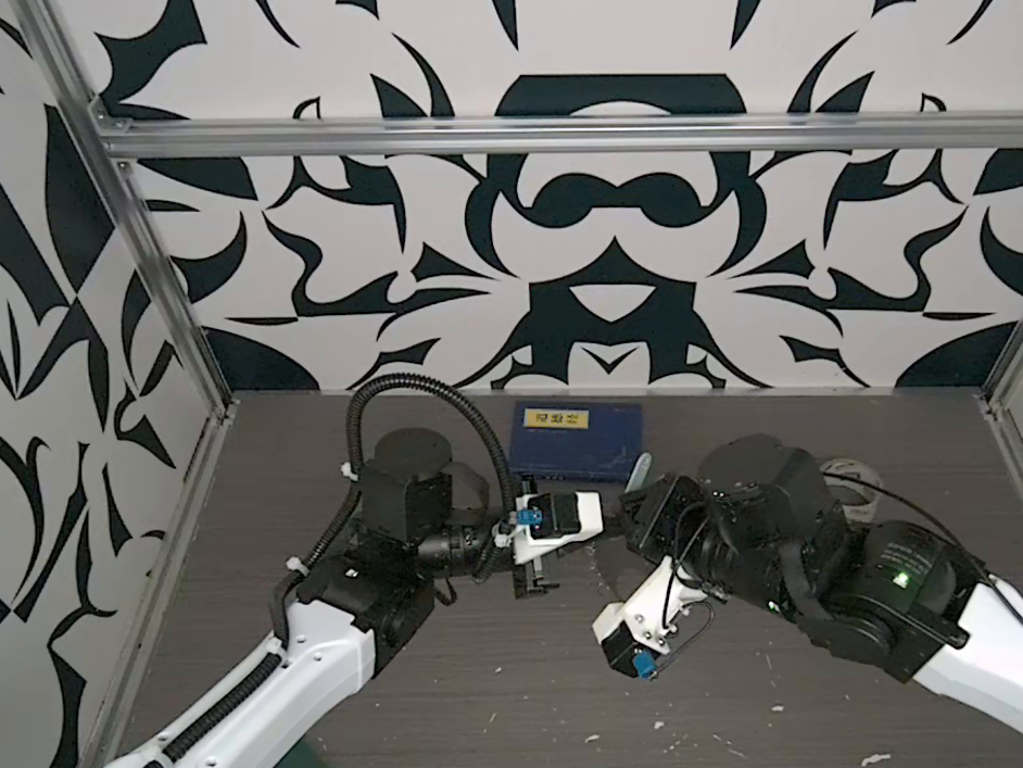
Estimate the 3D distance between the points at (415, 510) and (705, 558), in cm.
21.1
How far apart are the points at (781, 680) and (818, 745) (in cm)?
7.9
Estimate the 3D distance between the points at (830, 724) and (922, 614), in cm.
50.6
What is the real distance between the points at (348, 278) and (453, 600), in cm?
58.9
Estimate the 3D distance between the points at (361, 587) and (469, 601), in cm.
13.8
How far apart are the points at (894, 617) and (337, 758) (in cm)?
65.1
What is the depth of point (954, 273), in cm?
112.7
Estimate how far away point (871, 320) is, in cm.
118.0
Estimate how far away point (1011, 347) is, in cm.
120.4
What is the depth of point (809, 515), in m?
0.486
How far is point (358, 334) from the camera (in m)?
1.188
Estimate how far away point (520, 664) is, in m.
0.956
